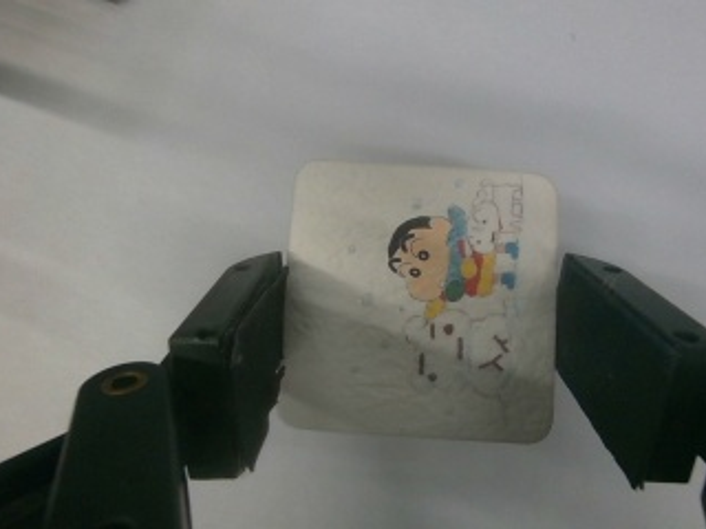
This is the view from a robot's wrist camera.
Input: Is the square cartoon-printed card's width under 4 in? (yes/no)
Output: yes
